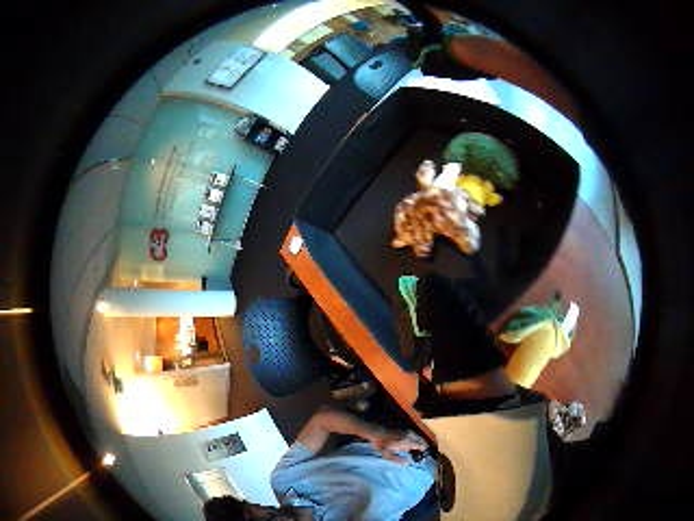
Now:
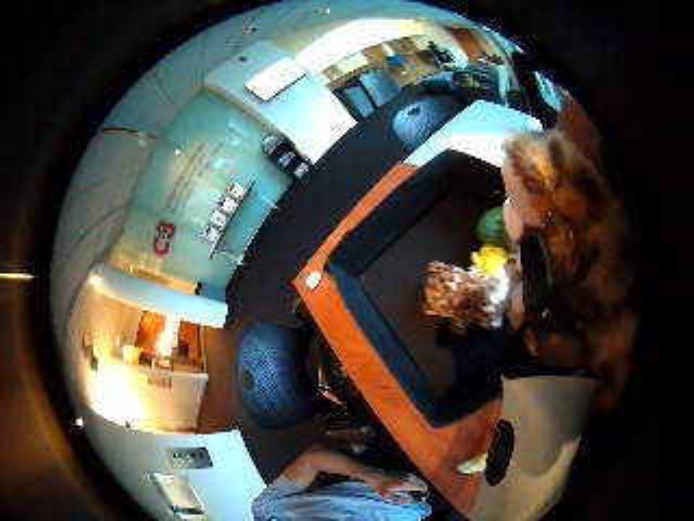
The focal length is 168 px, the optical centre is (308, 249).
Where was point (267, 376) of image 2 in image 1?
[273, 346]
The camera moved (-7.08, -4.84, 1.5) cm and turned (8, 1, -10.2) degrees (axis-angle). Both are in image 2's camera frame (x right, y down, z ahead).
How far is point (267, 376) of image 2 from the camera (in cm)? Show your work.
Same point in image 1: (273, 346)
Lens distortion: too large to triangulate
Estimated depth ≈ 54.7 cm
